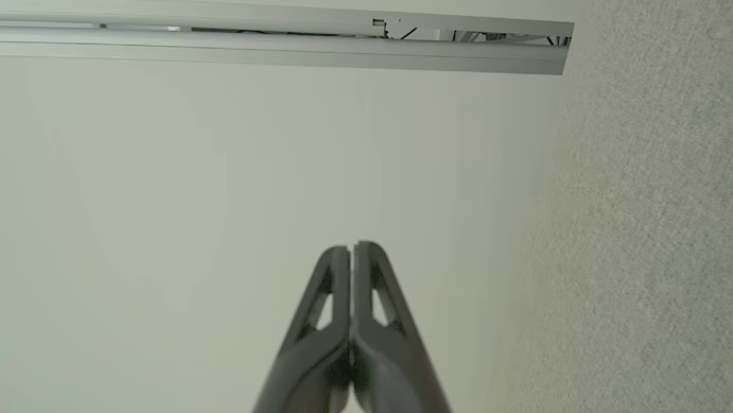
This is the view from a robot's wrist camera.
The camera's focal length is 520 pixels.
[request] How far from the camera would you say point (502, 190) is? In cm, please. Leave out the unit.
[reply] 78.3
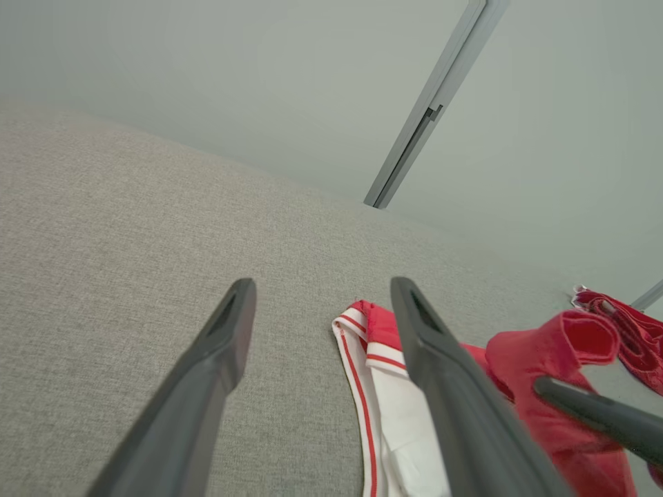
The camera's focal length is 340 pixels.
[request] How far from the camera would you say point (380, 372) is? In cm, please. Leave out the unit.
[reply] 23.3
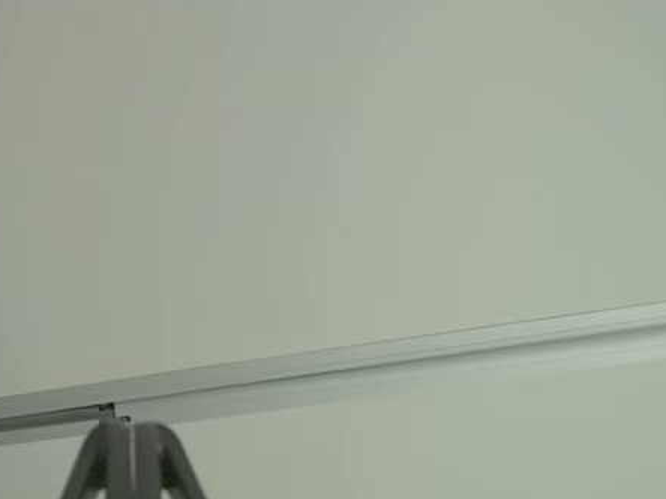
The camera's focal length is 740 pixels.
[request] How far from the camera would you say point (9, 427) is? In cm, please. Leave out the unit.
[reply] 73.0
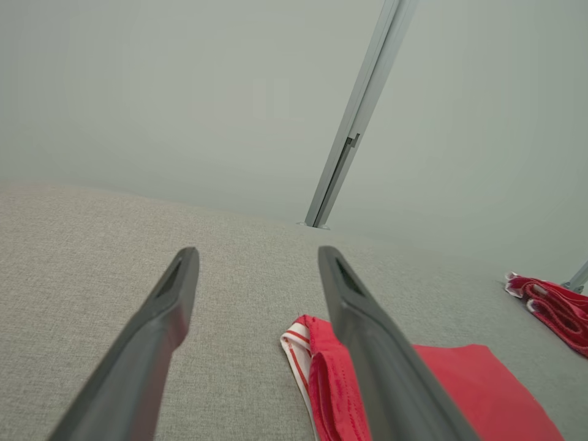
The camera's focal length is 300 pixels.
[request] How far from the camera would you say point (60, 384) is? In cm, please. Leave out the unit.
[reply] 17.7
